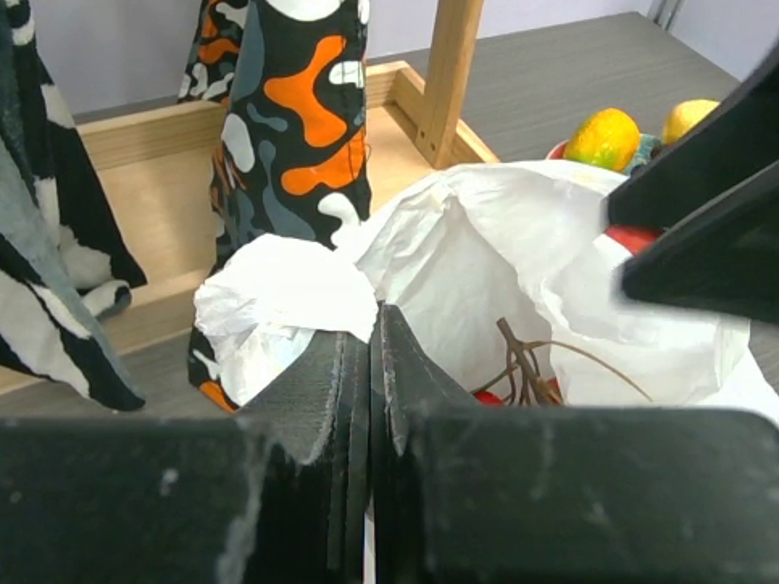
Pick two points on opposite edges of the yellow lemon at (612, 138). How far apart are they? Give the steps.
True size: about 6.0 cm
Opposite edges: (577, 130), (637, 144)
Apparent size = sqrt((637 - 577)^2 + (144 - 130)^2) = 62 px
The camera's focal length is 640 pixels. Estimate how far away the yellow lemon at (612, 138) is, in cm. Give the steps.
Distance = focal length * true size / apparent size = 640 * 6.0 / 62 = 61.9 cm
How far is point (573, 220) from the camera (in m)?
0.332
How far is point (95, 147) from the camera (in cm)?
60.0
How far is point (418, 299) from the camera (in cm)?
39.3
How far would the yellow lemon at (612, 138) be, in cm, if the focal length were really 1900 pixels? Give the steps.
Distance = focal length * true size / apparent size = 1900 * 6.0 / 62 = 183.9 cm
